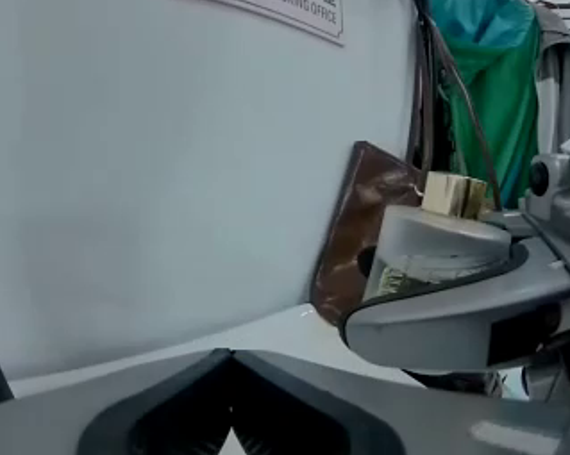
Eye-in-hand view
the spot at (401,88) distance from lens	15.8 in.
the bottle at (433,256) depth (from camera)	4.6 in.
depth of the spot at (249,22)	9.6 in.
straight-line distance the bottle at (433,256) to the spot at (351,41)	13.9 in.
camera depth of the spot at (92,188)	7.3 in.
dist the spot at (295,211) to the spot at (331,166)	3.2 in.
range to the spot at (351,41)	13.4 in.
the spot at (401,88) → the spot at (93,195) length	17.8 in.
